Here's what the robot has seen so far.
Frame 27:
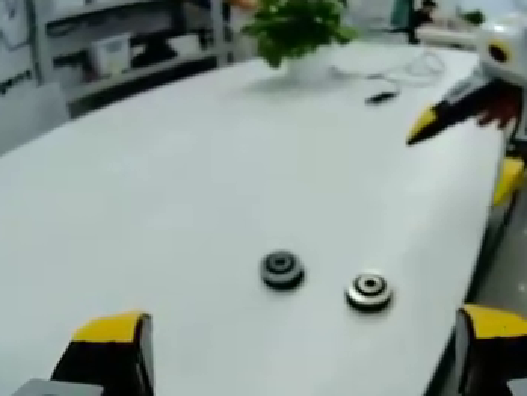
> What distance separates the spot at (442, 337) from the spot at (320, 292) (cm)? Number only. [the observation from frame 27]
12.5
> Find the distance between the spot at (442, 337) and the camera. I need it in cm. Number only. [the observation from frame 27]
22.8
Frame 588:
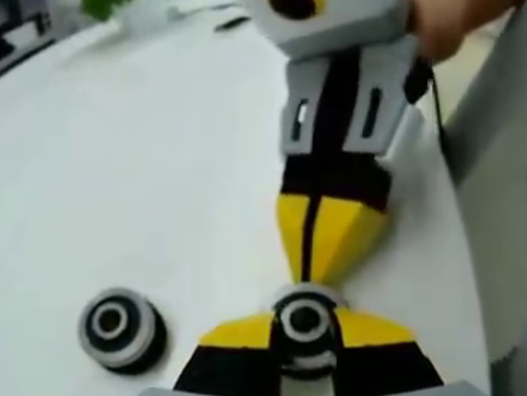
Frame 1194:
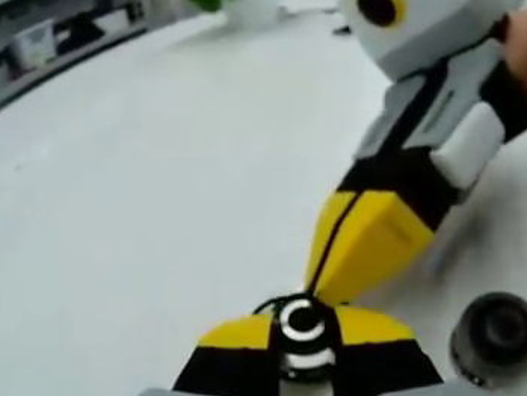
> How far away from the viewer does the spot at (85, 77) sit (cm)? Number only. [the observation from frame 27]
225.5
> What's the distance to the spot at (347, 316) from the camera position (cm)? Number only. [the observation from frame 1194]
10.1
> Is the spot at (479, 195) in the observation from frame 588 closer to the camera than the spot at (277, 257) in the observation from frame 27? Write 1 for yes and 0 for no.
1
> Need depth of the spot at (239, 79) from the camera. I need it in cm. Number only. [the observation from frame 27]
114.2
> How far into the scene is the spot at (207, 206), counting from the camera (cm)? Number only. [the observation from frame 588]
21.1
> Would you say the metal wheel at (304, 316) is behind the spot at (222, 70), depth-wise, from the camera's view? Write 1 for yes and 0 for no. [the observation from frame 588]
0
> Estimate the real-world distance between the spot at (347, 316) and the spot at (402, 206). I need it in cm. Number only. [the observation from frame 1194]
4.2
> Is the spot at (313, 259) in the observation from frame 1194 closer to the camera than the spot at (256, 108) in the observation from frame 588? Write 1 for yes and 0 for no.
1
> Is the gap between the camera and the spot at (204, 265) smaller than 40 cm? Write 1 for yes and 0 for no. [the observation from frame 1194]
1
